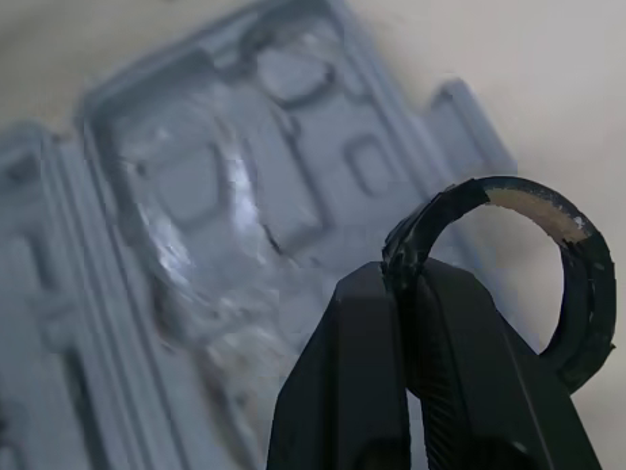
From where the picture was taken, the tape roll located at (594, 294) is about 83 mm away.
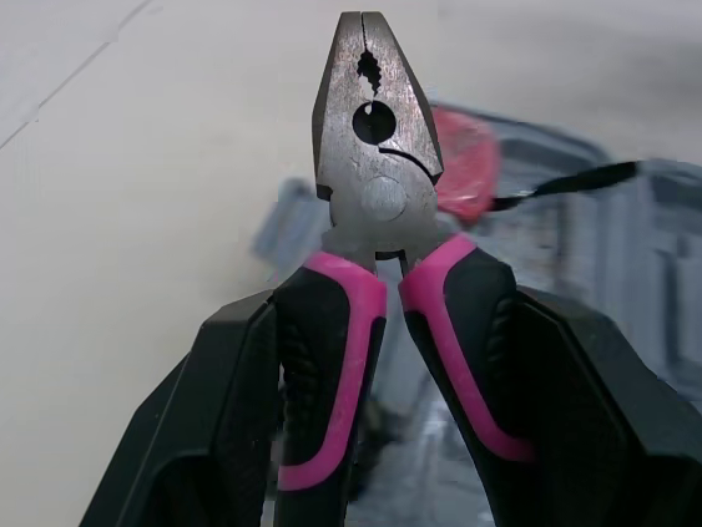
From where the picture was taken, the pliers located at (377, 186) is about 99 mm away.
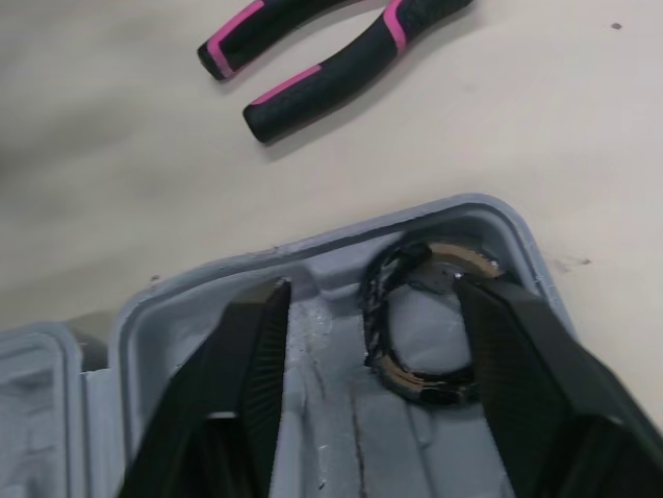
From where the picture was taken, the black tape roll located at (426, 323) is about 118 mm away.
